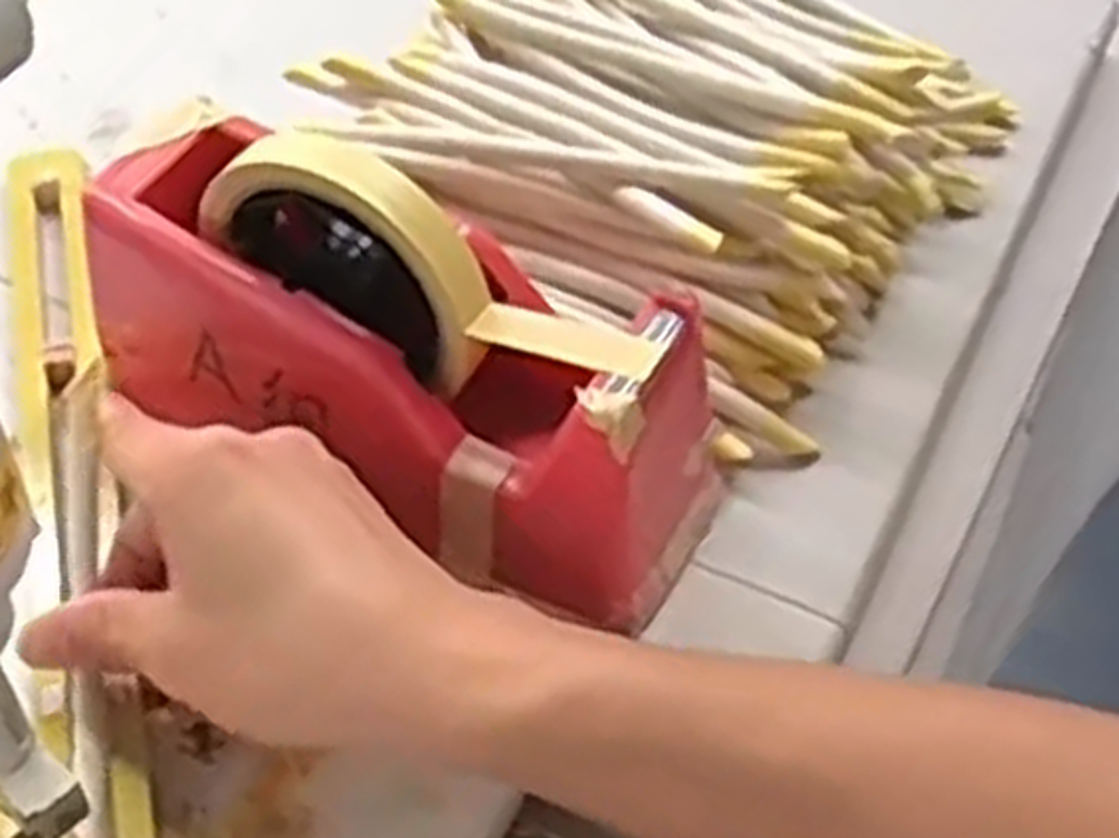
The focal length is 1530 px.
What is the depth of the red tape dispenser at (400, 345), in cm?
47.4
